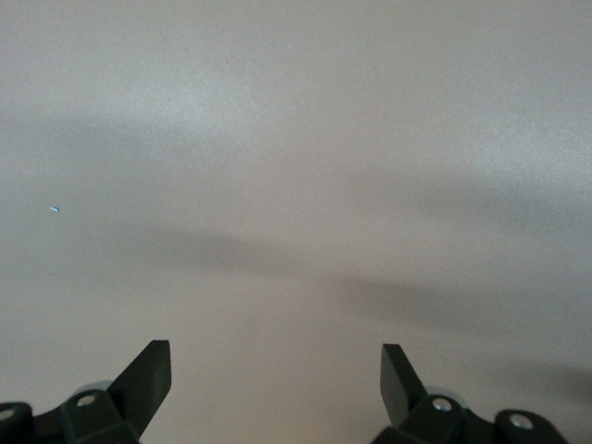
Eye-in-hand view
What depth would a depth sensor at the camera report for the spot at (63, 151)?
A) 31 centimetres
B) 19 centimetres
C) 50 centimetres
D) 83 centimetres
Answer: A
Let me know the depth of the spot at (552, 366).
A) 29 centimetres
B) 16 centimetres
Answer: A
distance from camera to the spot at (203, 244)?
A) 19 centimetres
B) 31 centimetres
C) 50 centimetres
D) 80 centimetres
Answer: B
distance the spot at (404, 308) and the spot at (63, 151)
A) 32 centimetres
B) 53 centimetres
Answer: A
How far do you reckon the spot at (203, 244) is from the spot at (552, 366)?
A) 58 centimetres
B) 16 centimetres
C) 109 centimetres
D) 31 centimetres
Answer: D
